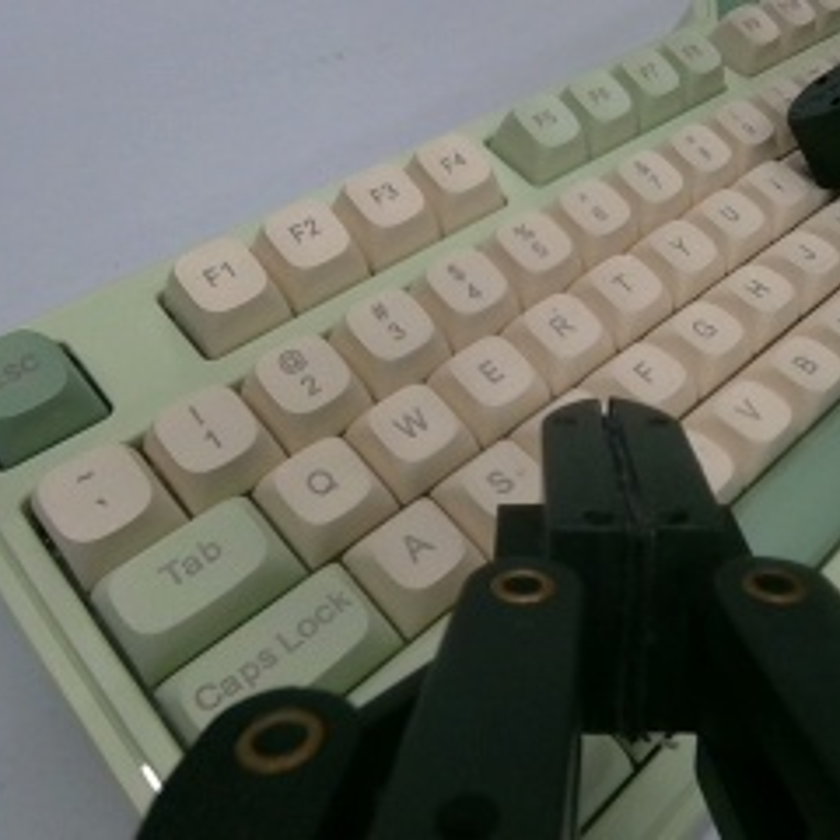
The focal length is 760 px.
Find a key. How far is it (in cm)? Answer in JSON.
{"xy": [414, 561], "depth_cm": 12.1}
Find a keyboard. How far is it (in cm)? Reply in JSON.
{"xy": [222, 456], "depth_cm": 12.4}
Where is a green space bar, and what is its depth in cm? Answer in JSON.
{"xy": [799, 509], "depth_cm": 13.7}
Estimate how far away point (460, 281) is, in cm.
15.2
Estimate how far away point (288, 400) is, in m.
0.132
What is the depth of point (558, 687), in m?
0.056
